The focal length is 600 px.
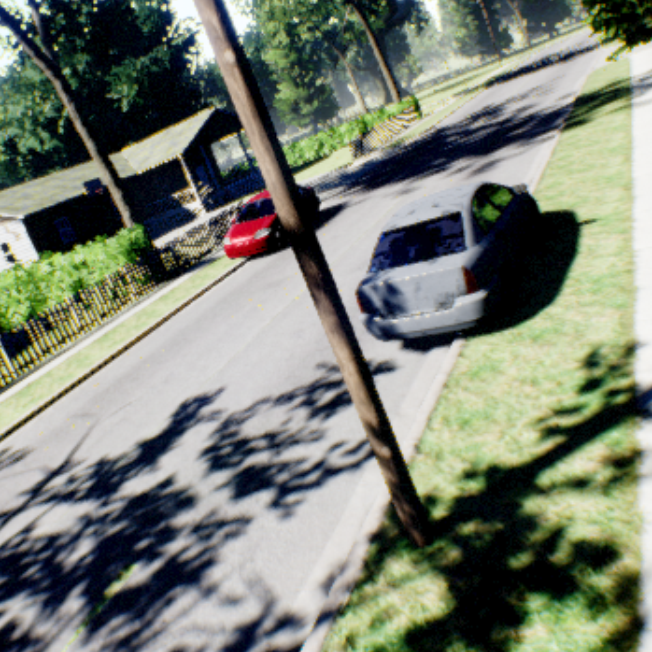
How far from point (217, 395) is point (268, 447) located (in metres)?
2.35

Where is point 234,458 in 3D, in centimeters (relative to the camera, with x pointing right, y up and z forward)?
(-117, -161, 767)

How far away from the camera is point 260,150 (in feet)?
13.2

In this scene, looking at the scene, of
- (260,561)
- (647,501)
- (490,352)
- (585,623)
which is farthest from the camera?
(490,352)

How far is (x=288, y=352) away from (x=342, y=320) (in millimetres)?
5940

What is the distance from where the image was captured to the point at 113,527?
716 cm

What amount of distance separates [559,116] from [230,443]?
2029 centimetres

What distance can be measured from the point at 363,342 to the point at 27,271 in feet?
58.3

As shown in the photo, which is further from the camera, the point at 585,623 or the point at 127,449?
the point at 127,449

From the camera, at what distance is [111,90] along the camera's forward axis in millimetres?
54156

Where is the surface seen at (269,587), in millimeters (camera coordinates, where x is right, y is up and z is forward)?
(-514, -2196, 5452)

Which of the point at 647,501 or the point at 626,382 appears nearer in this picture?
the point at 647,501

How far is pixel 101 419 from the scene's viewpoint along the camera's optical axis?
34.7 feet

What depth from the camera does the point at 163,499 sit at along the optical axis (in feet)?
24.1

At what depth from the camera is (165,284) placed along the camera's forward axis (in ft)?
66.0

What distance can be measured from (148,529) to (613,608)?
4.65 meters

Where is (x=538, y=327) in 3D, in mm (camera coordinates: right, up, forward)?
(2579, 35, 7790)

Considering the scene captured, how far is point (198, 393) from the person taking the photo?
10066mm

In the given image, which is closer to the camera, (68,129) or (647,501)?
(647,501)

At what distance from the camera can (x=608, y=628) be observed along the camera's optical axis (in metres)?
4.05

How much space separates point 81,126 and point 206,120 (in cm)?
2092

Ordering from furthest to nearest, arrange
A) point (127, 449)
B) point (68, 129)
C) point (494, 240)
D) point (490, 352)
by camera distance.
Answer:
point (68, 129), point (127, 449), point (494, 240), point (490, 352)

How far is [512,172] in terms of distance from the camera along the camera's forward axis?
16896mm
